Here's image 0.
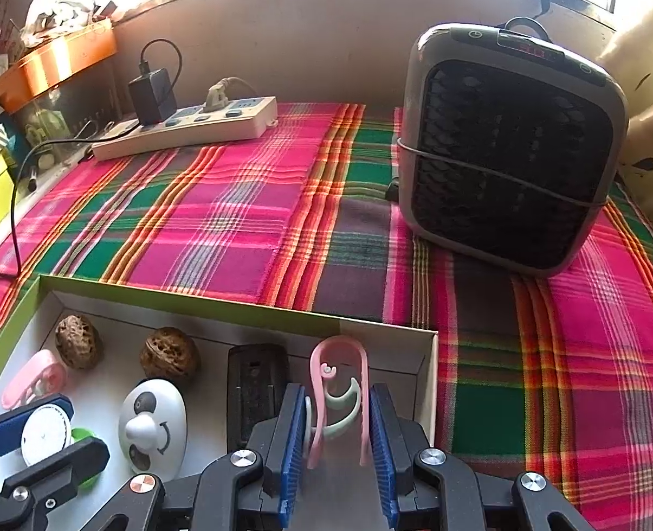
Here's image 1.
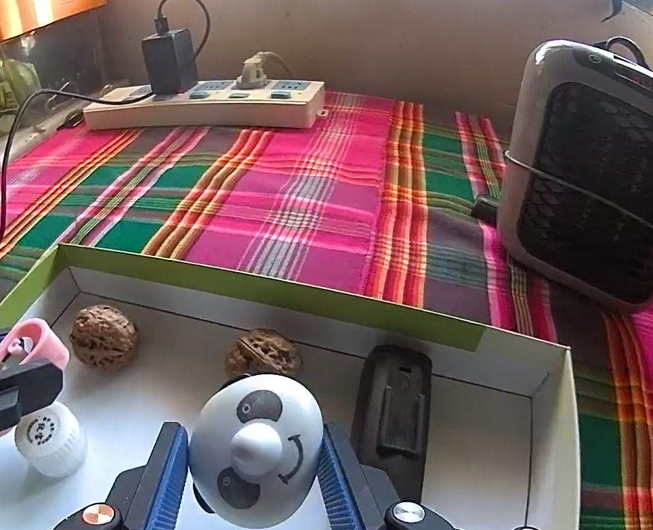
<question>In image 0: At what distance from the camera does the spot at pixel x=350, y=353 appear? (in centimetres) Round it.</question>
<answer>13 centimeters.</answer>
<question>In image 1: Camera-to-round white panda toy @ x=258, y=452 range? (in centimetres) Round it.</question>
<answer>10 centimeters.</answer>
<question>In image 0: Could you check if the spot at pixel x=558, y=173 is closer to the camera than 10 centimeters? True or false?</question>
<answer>False.</answer>
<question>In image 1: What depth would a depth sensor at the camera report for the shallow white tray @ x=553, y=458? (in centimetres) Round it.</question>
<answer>12 centimeters.</answer>
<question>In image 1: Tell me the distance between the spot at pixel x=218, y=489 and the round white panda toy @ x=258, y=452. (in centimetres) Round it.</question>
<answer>2 centimeters.</answer>
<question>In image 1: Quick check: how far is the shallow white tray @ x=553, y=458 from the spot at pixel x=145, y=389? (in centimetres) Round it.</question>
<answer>16 centimeters.</answer>
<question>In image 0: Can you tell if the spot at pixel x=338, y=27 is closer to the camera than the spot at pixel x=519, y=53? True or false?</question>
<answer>False.</answer>
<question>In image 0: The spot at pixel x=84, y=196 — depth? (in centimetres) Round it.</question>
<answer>30 centimeters.</answer>
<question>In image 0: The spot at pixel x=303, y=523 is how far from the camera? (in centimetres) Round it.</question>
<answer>10 centimeters.</answer>
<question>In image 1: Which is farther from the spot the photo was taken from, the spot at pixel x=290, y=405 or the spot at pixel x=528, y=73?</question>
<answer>The spot at pixel x=528, y=73.</answer>
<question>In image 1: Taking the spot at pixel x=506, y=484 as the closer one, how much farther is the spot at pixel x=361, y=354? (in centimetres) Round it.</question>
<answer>4 centimeters.</answer>
